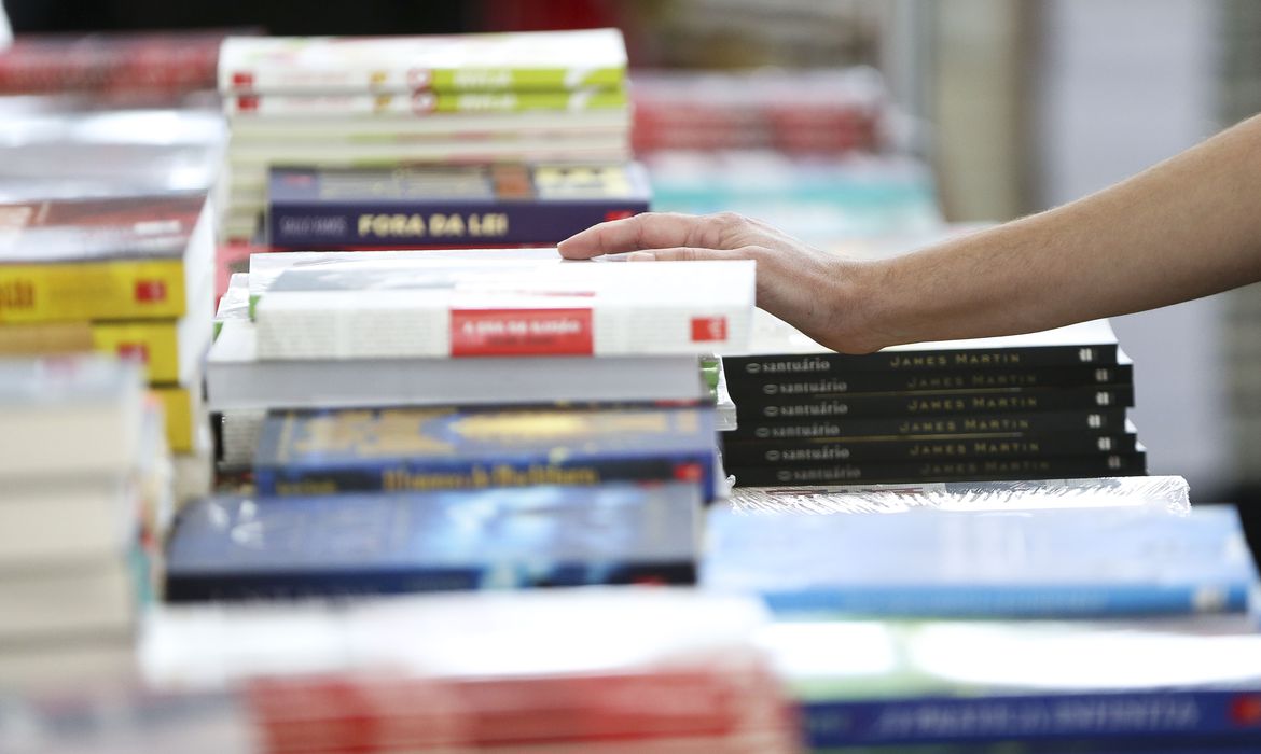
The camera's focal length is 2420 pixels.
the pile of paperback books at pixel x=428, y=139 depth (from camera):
62 inches
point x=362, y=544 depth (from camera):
38 inches
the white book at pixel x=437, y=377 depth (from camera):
42 inches
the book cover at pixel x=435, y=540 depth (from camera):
38 inches
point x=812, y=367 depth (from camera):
50 inches
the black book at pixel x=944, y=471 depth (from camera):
50 inches
